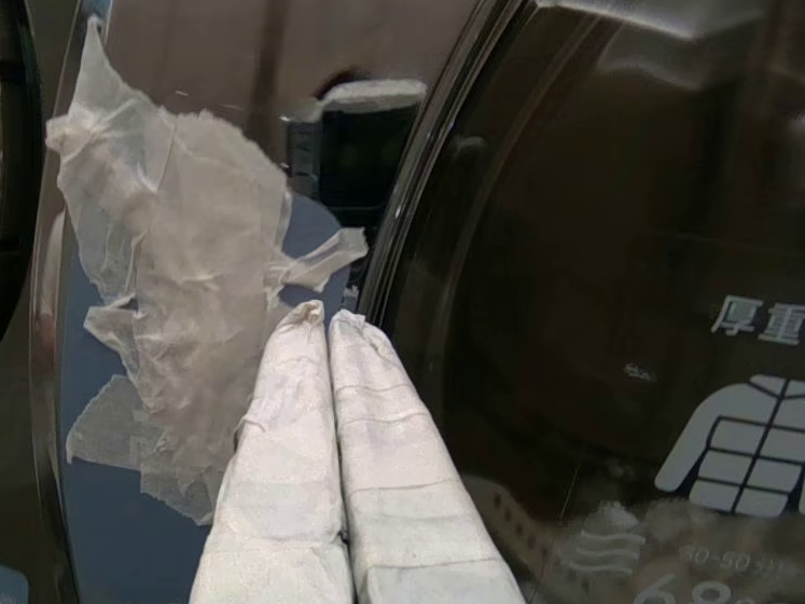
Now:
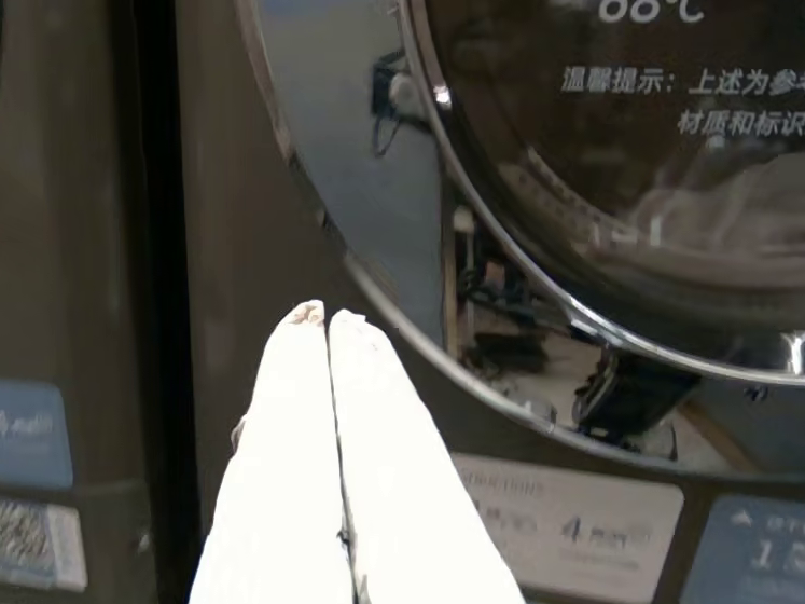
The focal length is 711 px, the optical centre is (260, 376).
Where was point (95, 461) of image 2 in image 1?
out of view
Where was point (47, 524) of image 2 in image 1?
out of view
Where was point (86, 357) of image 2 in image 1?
[56, 557]
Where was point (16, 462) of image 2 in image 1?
out of view
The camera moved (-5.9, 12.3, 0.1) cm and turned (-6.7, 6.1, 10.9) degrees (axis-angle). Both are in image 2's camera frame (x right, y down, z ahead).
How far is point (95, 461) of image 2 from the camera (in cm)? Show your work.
In image 1: out of view, so can't triangulate
Depth by eye ≈ 58.0 cm
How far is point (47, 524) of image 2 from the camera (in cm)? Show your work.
In image 1: out of view, so can't triangulate
Depth by eye ≈ 61.7 cm
